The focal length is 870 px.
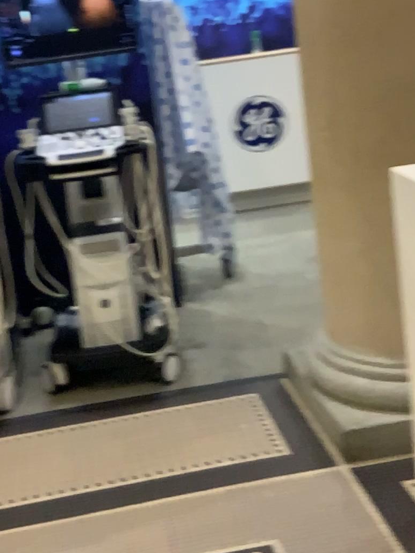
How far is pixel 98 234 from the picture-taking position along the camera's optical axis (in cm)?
364

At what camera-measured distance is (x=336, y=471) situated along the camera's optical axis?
9.24 ft

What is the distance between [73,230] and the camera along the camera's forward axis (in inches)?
140

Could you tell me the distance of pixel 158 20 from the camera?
408cm

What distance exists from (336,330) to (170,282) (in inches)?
61.0

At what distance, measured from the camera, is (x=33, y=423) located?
3.33m

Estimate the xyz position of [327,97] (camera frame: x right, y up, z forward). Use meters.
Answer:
(0.38, 0.57, 2.73)

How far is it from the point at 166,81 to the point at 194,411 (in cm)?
168

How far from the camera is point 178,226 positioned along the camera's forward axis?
14.8ft

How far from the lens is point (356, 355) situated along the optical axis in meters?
3.01

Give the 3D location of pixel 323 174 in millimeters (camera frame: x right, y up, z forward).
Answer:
(380, 335, 2834)

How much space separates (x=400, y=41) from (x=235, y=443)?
1450 mm

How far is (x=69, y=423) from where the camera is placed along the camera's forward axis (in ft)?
10.9

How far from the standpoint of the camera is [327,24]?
2.63 meters

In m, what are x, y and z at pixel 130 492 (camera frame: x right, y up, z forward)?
(-0.25, -0.68, 2.83)
